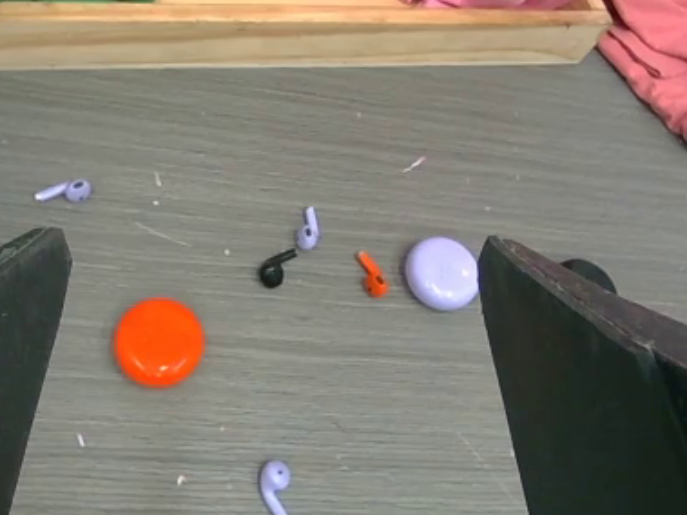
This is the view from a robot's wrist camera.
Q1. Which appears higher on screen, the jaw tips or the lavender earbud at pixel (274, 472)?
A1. the jaw tips

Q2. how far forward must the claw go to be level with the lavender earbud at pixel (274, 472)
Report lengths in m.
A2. 0.032 m

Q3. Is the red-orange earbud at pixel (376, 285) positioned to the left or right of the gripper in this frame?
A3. right

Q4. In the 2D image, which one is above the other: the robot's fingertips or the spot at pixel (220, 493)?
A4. the robot's fingertips

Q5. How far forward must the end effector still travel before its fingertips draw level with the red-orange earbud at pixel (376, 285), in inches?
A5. 5.7 in

